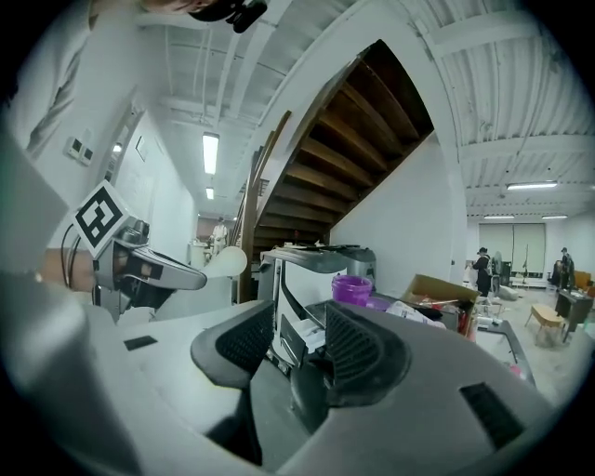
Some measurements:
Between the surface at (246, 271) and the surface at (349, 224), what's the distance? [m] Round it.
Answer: roughly 1.61 m
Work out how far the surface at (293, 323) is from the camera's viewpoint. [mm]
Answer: roughly 560 mm
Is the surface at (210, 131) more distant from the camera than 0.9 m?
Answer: yep
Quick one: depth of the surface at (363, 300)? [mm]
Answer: roughly 492 mm
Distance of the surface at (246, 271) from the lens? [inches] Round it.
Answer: roughly 69 in
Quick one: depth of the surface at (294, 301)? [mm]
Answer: roughly 890 mm
